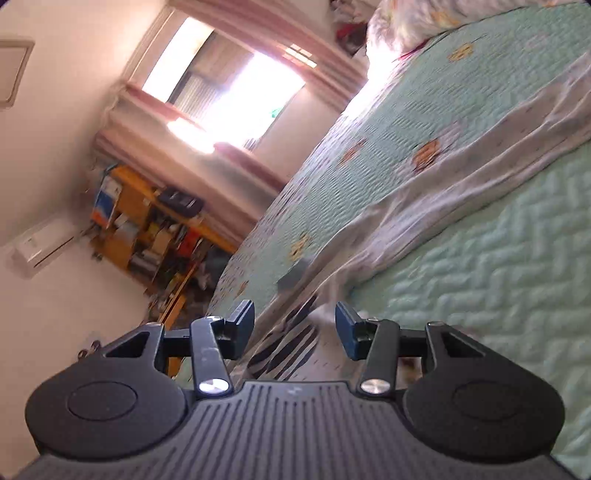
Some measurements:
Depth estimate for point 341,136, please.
101.4 cm.
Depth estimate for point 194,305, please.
244.8 cm.
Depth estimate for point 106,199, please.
223.9 cm.
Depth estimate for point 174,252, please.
248.9 cm.
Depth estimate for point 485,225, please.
16.3 cm.
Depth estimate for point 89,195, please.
260.0 cm.
